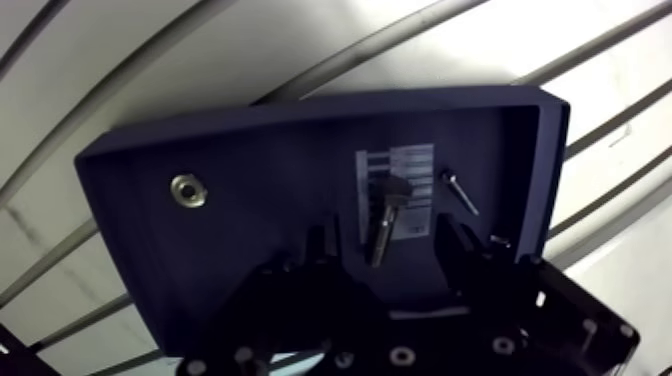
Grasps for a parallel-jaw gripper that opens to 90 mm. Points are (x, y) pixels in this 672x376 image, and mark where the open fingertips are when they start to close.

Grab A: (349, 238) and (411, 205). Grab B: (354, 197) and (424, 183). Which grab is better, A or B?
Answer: B

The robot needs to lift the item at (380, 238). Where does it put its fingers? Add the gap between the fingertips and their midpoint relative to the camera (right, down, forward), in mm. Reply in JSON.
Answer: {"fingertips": [[346, 216], [412, 227]], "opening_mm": 33, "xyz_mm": [28, 14, 181]}

